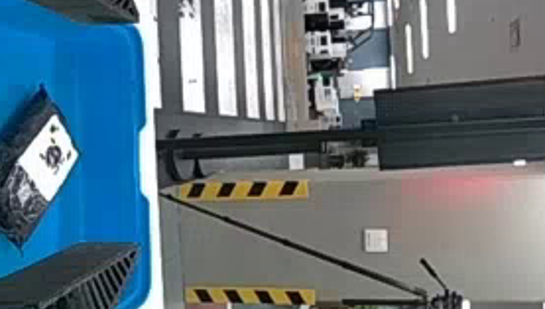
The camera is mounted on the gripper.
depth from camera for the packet 0.38 meters
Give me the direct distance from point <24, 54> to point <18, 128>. 0.09 meters
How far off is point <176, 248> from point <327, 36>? 5.90 meters
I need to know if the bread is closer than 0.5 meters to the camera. Not in the image
